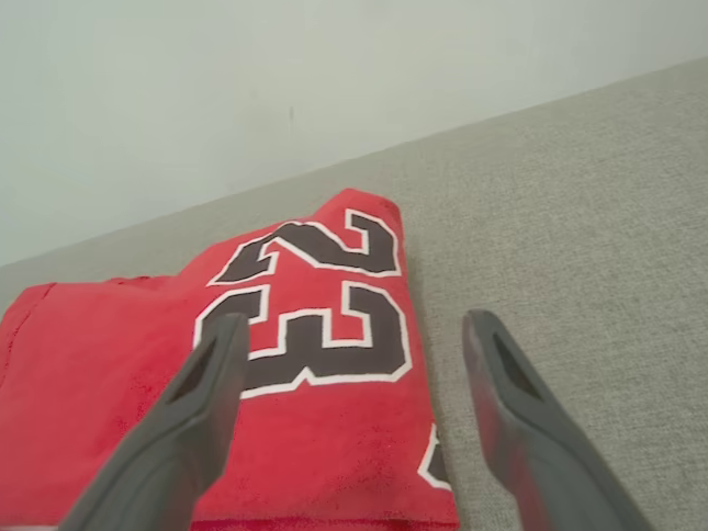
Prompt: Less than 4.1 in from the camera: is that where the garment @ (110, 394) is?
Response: no

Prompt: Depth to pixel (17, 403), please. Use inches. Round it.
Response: 9

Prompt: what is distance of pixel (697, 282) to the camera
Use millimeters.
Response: 206

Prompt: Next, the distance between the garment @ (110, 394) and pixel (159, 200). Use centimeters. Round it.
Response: 60

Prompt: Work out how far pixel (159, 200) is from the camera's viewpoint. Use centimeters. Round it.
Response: 76

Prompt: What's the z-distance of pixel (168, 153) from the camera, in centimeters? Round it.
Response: 71

